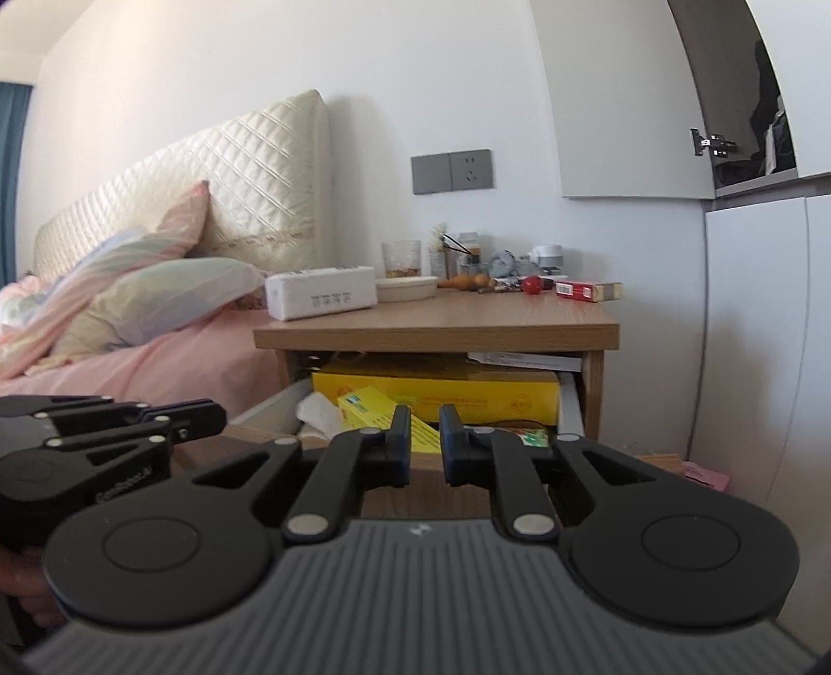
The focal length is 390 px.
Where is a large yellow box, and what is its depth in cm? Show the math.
Pixel: (486, 394)
Edges: (313, 383), (559, 393)
Span in the image = sqrt((559 - 313)^2 + (393 - 383)^2) = 246 px
True span ≈ 27.1 cm
Depth = focal length * true span / span in the image = 390 * 27.1 / 246 = 43.0 cm
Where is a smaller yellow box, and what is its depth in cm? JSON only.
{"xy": [367, 406], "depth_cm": 34.1}
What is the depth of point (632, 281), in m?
0.719
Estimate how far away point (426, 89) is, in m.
0.752
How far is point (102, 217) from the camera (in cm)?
92.5
